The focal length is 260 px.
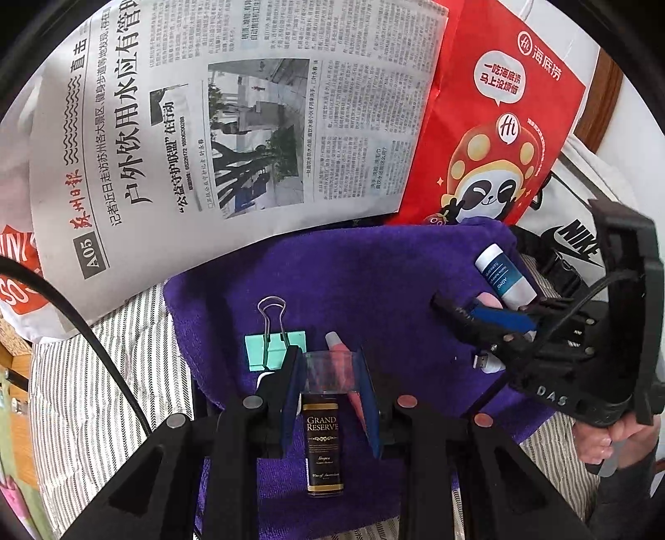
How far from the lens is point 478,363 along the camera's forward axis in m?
0.18

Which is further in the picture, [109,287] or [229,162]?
[229,162]

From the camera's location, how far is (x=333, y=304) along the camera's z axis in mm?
205

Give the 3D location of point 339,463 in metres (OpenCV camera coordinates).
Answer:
(0.007, 0.109, 0.131)

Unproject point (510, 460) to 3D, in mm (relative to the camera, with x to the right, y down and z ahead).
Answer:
(51, 48, 44)

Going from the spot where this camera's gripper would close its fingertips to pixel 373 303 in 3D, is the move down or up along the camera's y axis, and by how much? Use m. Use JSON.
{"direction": "up", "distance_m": 0.022}

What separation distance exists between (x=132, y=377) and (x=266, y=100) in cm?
22.4

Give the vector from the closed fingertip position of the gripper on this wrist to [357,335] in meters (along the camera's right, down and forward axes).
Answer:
(0.023, 0.002, 0.062)

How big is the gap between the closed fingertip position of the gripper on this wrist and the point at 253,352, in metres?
0.06

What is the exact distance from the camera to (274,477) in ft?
0.42

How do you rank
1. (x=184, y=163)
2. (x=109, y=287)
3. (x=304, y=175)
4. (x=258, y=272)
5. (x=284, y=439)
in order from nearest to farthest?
(x=284, y=439) → (x=109, y=287) → (x=184, y=163) → (x=304, y=175) → (x=258, y=272)

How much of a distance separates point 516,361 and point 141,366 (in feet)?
0.88

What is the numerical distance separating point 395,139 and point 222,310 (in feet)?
0.60

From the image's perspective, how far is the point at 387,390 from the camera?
0.08 meters

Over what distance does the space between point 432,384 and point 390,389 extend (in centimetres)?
11.8

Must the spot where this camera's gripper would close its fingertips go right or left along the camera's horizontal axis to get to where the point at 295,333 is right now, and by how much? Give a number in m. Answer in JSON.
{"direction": "left", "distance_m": 0.022}

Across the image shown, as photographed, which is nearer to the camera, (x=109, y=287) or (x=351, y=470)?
(x=109, y=287)

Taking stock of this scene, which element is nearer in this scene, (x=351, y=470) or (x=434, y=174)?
(x=351, y=470)

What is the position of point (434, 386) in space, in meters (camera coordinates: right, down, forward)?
(0.082, 0.076, 0.175)

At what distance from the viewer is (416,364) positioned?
184 millimetres

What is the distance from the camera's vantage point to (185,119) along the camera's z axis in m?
0.11

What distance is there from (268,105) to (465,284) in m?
0.24

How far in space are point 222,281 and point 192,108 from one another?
127mm

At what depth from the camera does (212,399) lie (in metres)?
0.13

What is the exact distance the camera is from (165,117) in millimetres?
99

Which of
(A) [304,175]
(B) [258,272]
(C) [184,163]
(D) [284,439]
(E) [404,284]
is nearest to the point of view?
(D) [284,439]

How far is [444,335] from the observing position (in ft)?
0.66
